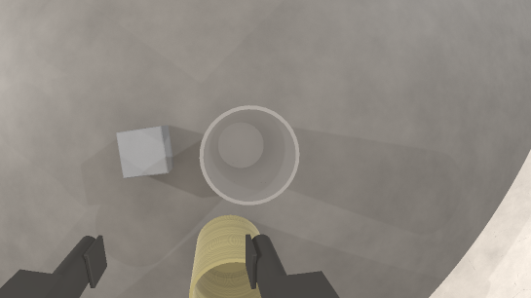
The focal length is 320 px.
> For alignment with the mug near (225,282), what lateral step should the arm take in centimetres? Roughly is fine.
4 to the right
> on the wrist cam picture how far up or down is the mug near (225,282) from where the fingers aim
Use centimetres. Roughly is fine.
12 down
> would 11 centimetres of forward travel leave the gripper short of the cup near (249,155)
yep
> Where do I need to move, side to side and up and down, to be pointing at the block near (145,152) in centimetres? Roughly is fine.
4 to the left / 3 up
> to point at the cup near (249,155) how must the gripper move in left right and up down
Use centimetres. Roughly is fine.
6 to the right / 2 up
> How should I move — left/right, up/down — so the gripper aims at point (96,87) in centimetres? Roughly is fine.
11 to the left / 9 up
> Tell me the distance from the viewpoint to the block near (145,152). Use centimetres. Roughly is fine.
30
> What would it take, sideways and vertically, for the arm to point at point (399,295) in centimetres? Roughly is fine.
29 to the right / 19 down
